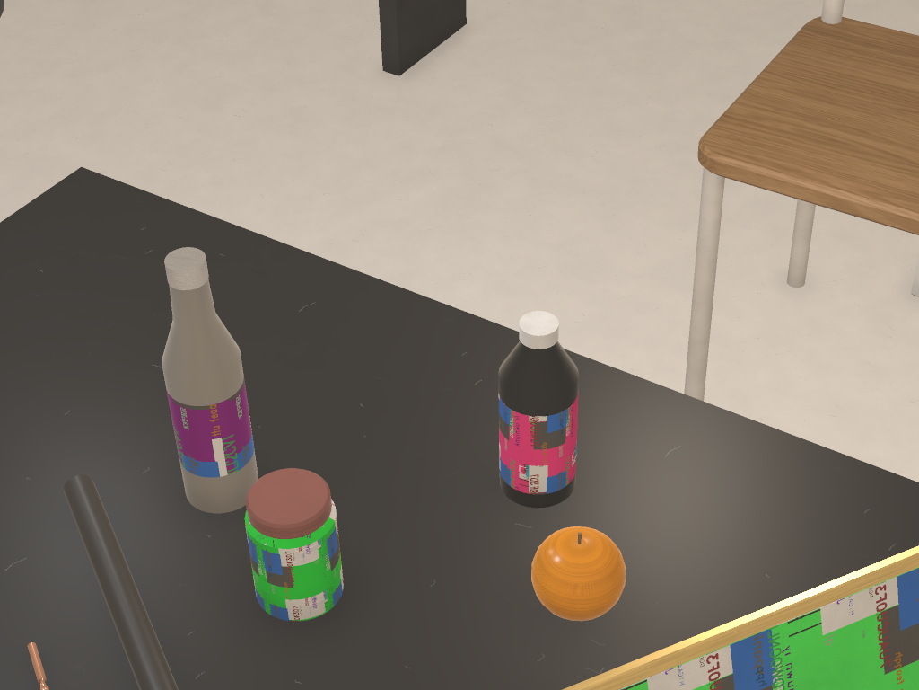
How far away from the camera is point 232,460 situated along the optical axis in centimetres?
126.7

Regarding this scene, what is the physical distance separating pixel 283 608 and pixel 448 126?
183.7 cm

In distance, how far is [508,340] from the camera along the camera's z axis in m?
1.458

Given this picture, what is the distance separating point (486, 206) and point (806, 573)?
5.138 feet

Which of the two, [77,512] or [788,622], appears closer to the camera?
[788,622]

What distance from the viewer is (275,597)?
118.7 centimetres

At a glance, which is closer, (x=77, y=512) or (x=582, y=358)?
(x=77, y=512)

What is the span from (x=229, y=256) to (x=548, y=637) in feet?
1.848

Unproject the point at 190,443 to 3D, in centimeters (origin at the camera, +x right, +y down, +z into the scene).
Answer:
(-20.9, 7.6, 125.2)

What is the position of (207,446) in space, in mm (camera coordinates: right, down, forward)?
(-195, 79, 1250)

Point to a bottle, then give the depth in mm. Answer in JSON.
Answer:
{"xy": [205, 392], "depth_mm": 1216}

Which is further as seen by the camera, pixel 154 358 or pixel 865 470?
pixel 154 358

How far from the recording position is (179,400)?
1.226 meters

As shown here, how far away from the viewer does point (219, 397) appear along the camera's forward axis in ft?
4.014

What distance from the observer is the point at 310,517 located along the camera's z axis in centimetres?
114.5

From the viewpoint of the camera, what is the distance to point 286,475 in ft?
3.869

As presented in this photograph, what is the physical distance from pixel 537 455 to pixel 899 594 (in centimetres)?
37.1

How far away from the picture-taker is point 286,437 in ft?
4.478
